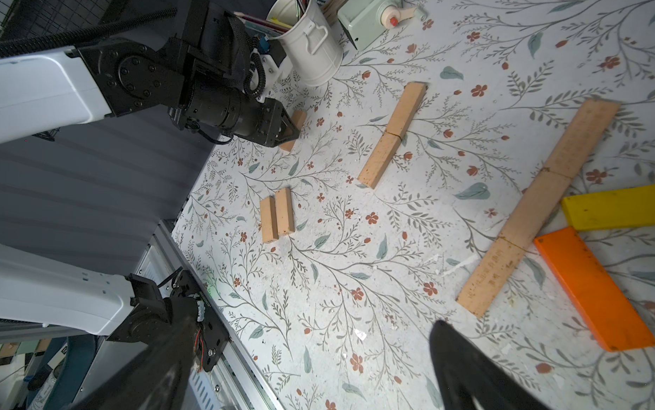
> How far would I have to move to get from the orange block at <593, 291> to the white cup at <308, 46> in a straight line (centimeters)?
approx. 42.2 cm
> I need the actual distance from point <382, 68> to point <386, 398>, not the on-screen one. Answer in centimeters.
approx. 42.8 cm
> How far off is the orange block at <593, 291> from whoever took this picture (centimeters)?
approx. 21.3 cm
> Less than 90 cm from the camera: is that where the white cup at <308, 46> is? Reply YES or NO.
YES
